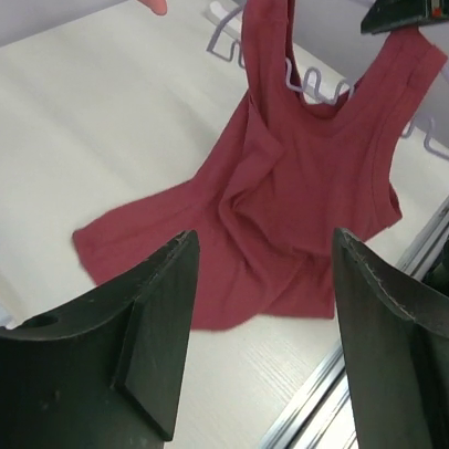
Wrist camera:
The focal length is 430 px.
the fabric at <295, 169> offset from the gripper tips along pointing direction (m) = 0.28
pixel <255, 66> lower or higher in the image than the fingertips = higher
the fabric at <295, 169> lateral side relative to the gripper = right
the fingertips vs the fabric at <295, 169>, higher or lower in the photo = lower
